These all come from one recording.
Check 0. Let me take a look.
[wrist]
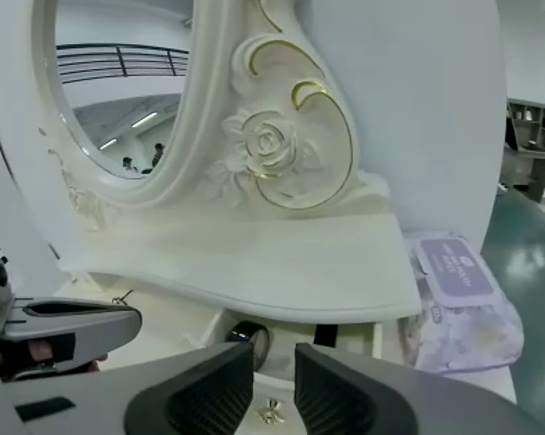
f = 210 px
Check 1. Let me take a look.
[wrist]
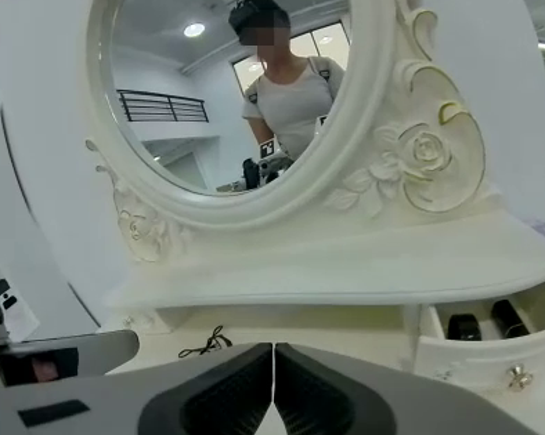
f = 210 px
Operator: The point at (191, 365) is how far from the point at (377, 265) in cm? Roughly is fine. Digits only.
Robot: 20
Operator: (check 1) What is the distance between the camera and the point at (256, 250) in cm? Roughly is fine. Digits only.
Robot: 34
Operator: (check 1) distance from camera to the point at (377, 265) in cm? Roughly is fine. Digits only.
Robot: 20
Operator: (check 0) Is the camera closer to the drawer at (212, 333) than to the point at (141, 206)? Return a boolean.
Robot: True
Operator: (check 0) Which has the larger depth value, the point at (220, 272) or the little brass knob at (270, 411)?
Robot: point at (220, 272)
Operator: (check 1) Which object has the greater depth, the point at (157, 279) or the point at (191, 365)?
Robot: point at (157, 279)
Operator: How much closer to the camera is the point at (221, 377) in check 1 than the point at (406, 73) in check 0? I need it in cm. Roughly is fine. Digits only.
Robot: 11
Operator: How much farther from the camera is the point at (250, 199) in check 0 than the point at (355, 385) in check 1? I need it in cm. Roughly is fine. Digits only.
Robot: 21
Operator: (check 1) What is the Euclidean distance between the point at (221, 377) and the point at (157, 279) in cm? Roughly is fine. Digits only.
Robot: 40
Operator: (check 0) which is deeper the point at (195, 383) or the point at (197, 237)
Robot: point at (197, 237)
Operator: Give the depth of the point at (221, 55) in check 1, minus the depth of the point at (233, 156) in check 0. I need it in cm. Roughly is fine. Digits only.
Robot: 409
